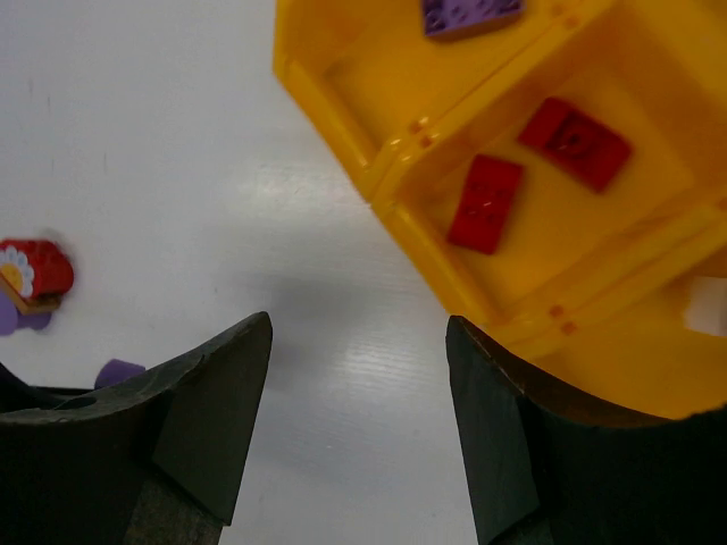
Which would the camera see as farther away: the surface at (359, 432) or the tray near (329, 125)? The surface at (359, 432).
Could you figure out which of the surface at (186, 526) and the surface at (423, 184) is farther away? The surface at (423, 184).
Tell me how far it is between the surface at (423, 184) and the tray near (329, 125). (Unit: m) 0.072 m.
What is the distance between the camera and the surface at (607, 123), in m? 0.276 m.
